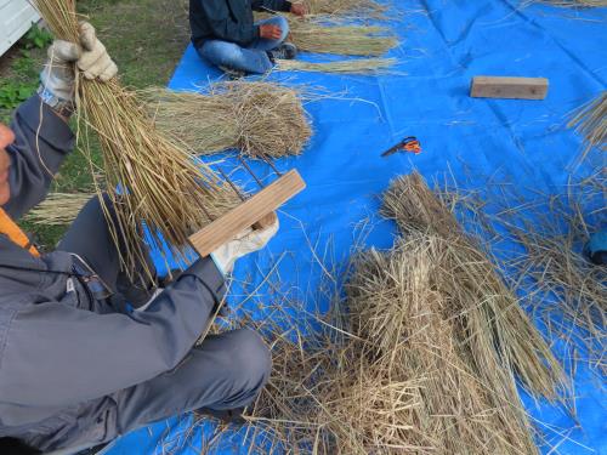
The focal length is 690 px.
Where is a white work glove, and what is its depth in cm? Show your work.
Location: (66, 62)
Endpoints: (43, 97), (100, 41)
Apparent span = √((100 − 43)² + (97 − 41)²) = 80 px
Real span ≈ 17.7 cm
Depth = focal length × real span ÷ apparent span = 690 × 17.7 ÷ 80 = 152.7 cm
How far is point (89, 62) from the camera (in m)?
1.50
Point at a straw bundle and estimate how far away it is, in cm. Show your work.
Location: (478, 291)
Endpoints: (398, 180), (554, 398)
Apparent span = √((554 − 398)² + (398 − 180)²) = 268 px
Real span ≈ 74.2 cm
Depth = focal length × real span ÷ apparent span = 690 × 74.2 ÷ 268 = 191.0 cm
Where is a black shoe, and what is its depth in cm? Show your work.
Location: (223, 415)
Endpoints: (194, 411), (245, 420)
Apparent span = √((245 − 194)² + (420 − 411)²) = 52 px
Real span ≈ 13.3 cm
Depth = focal length × real span ÷ apparent span = 690 × 13.3 ÷ 52 = 176.5 cm
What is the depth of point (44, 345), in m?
1.29
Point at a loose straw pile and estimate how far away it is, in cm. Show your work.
Location: (233, 118)
Endpoints: (148, 111), (308, 125)
Apparent span = √((308 − 148)² + (125 − 111)²) = 161 px
Real span ≈ 64.1 cm
Depth = focal length × real span ÷ apparent span = 690 × 64.1 ÷ 161 = 274.7 cm
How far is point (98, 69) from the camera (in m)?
1.52
